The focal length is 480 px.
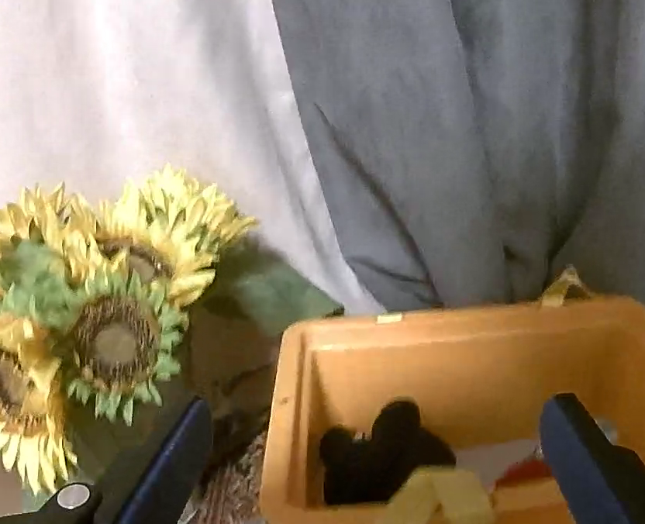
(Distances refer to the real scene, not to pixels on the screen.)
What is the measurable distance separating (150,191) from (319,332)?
0.160 metres

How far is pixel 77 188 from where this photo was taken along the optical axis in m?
0.388

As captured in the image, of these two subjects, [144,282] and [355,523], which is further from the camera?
[144,282]

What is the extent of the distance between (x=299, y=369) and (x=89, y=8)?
34.6 cm

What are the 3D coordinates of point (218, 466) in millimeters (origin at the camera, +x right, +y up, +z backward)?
(-101, -188, -408)

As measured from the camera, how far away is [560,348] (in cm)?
35.3

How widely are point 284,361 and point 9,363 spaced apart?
178 mm

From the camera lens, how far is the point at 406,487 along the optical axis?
0.642 ft

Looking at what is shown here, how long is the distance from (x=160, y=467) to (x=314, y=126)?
0.389 m

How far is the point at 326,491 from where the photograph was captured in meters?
0.299

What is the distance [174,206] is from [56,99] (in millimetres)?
185

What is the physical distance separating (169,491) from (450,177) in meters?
0.320

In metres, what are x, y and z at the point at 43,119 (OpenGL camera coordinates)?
(-0.250, 0.125, -0.357)

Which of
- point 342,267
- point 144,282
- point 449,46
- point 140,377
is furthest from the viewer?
point 342,267

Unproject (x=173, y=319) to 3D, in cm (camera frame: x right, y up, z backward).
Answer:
(-7.4, -2.8, -22.7)

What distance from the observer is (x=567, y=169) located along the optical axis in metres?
0.369

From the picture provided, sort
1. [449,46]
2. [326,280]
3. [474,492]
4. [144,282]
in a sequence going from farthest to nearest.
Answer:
[326,280]
[449,46]
[144,282]
[474,492]

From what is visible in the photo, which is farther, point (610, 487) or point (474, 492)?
point (474, 492)

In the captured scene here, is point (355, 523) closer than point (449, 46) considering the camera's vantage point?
Yes

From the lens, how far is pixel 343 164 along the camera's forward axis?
44.4 cm

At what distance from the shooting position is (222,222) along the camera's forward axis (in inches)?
12.20

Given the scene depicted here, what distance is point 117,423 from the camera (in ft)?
0.873

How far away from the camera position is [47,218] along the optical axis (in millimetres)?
252
